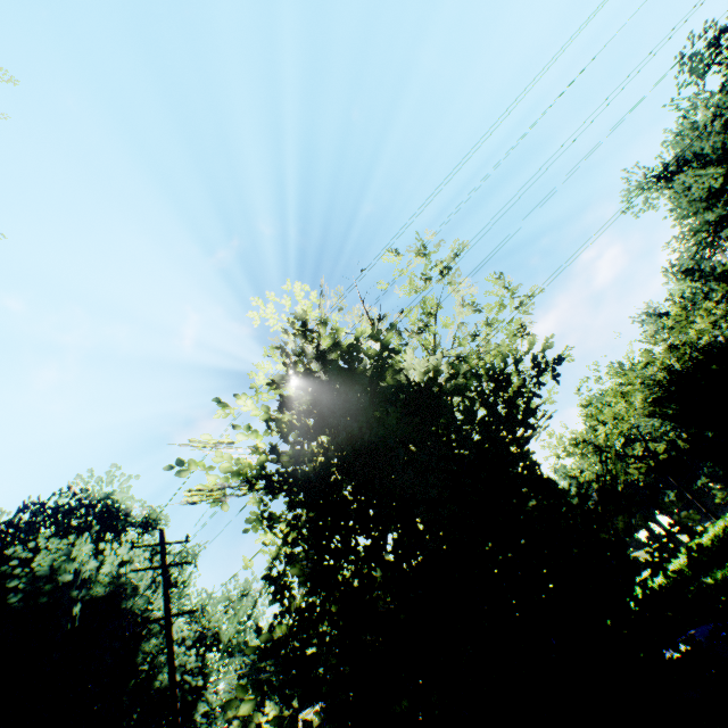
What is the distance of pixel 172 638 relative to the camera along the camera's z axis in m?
11.4

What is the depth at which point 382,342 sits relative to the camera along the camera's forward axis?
149 inches

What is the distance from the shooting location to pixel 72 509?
27.0 meters

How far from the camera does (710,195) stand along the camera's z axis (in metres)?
39.0

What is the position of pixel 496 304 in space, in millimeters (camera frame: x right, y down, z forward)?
(8669, -3907, 23812)

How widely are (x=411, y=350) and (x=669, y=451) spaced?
64059mm

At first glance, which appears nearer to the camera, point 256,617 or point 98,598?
point 98,598

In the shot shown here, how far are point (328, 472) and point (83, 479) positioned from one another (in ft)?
118

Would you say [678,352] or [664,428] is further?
[664,428]

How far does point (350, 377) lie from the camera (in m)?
3.73

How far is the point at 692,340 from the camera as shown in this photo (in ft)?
131

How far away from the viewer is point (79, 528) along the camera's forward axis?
88.0ft

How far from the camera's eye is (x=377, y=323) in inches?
886

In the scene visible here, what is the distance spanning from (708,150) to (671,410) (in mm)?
29350

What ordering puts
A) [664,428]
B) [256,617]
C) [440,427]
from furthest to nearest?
[664,428]
[256,617]
[440,427]

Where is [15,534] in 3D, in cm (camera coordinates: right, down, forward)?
(-2116, 1032, 2209)

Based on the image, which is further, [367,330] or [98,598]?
[98,598]

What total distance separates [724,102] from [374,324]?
42502 millimetres

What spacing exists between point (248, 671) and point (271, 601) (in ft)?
1.48

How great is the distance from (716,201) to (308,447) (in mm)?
55785

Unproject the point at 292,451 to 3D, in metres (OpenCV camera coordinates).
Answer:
(-0.74, 0.91, 3.79)

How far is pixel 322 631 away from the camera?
3.25 meters

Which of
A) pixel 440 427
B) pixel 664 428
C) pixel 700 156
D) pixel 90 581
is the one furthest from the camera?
pixel 664 428
